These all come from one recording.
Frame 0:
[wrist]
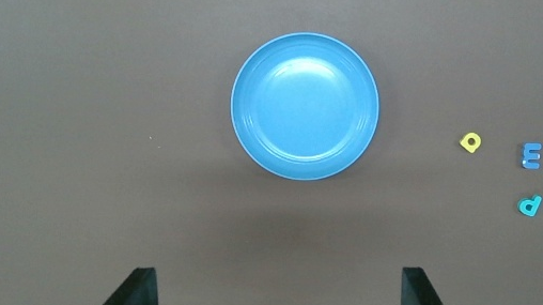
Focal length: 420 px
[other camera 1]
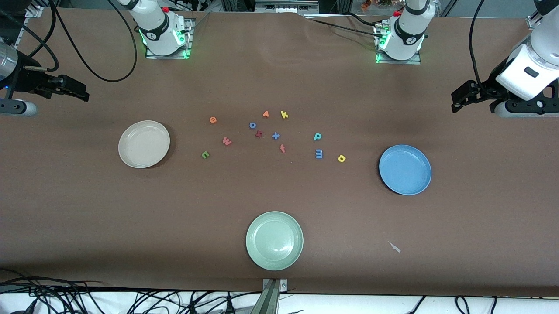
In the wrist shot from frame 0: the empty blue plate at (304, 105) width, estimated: 19.7 cm
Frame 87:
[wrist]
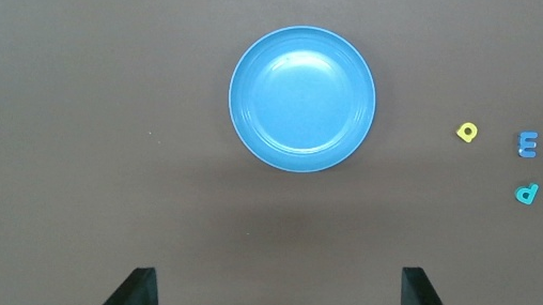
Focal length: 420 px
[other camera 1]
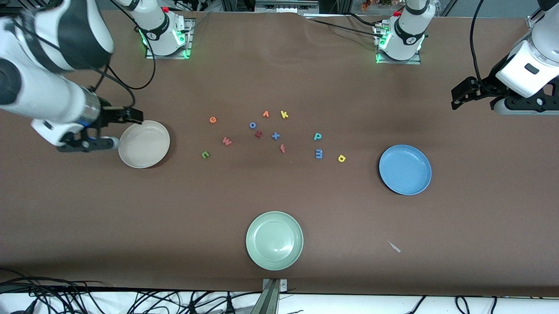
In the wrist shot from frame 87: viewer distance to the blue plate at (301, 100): 57.6 cm
